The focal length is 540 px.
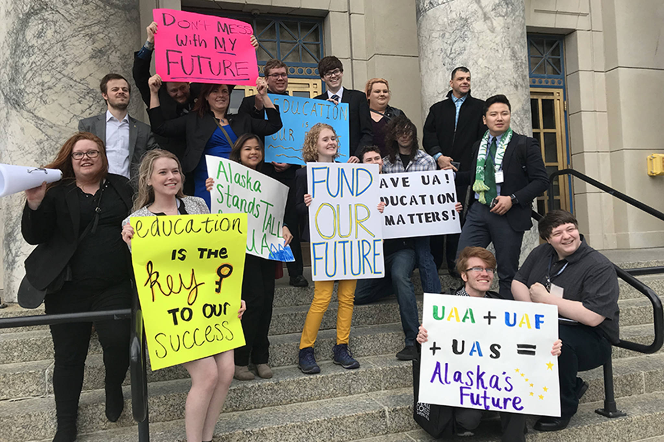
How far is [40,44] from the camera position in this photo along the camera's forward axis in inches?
199

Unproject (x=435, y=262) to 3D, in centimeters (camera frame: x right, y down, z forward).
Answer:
(110, 44, 571)

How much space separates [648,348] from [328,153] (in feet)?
8.85

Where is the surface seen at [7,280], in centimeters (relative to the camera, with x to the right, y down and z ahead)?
(-306, 57, 510)

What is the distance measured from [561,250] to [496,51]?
3.18 meters

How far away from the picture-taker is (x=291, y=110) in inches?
210

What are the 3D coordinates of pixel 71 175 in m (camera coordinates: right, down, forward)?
(-1.65, -0.29, 3.42)

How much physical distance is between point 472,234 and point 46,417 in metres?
3.49

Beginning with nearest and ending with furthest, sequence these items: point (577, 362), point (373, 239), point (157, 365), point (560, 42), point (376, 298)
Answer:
point (157, 365) → point (577, 362) → point (373, 239) → point (376, 298) → point (560, 42)

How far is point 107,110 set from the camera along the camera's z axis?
4.99m

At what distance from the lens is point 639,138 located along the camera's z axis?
30.4 feet

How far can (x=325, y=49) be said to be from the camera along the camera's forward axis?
838 centimetres

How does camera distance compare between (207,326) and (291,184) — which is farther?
(291,184)

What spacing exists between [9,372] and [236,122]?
249 cm

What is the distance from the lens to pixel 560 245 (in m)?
3.78

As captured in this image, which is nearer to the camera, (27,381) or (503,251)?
(27,381)

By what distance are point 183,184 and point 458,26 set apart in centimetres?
404

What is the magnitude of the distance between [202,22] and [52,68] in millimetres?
1586

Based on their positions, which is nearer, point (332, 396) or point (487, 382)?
point (487, 382)

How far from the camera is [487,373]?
3.33 m

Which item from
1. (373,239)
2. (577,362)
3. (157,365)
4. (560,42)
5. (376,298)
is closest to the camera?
(157,365)

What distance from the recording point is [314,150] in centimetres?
429

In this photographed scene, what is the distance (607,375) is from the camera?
387 centimetres
